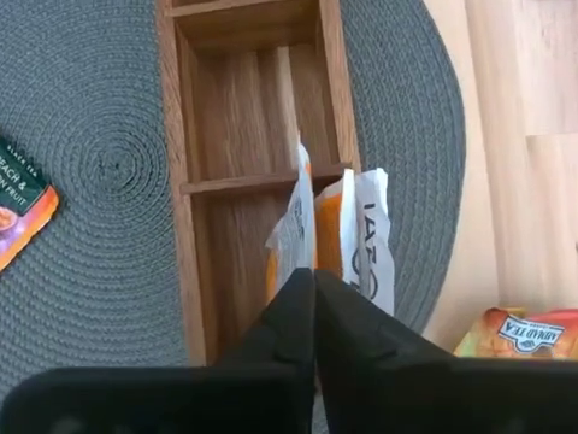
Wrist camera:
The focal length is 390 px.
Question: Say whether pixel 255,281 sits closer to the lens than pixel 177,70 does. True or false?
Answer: False

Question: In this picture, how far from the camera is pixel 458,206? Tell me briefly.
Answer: Depth: 20.4 cm.

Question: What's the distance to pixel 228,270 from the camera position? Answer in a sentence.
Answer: I'd estimate 19.6 cm.

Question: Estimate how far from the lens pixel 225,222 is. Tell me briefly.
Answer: About 19.6 cm.

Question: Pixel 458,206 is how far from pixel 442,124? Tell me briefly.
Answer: roughly 4.4 cm

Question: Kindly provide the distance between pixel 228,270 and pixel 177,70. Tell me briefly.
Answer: Approximately 9.6 cm.

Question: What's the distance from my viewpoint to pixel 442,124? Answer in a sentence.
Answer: It's about 20.7 cm away.

